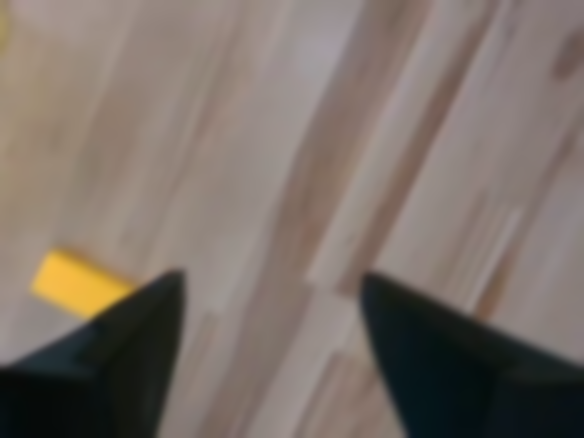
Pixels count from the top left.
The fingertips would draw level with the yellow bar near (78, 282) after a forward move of 13.5 cm.
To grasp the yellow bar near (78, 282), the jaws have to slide left.
